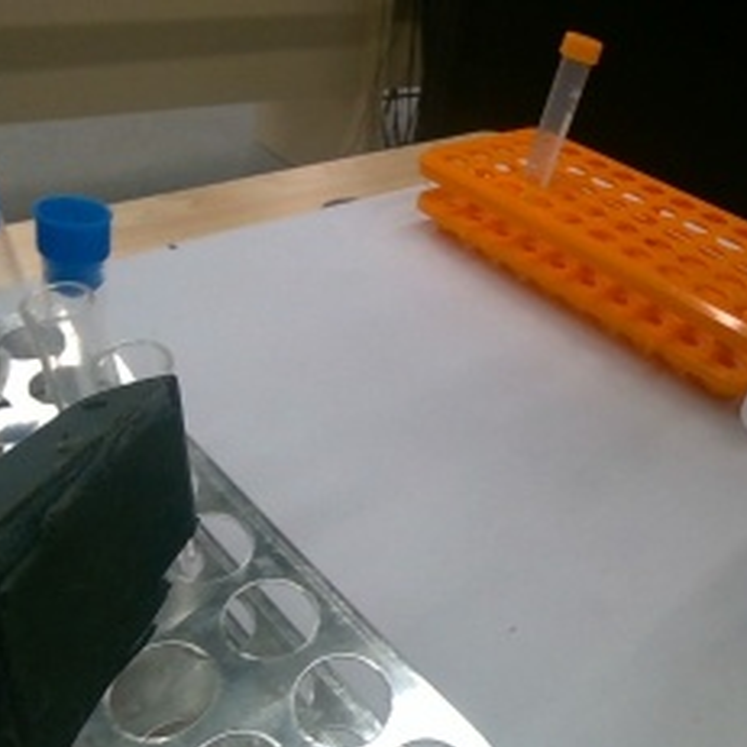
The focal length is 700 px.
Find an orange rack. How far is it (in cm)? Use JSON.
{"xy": [667, 266], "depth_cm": 36.3}
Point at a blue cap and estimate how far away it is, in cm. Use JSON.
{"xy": [72, 218], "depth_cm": 15.9}
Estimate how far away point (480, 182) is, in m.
0.414
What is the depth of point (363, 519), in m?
0.261
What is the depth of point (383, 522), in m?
0.261
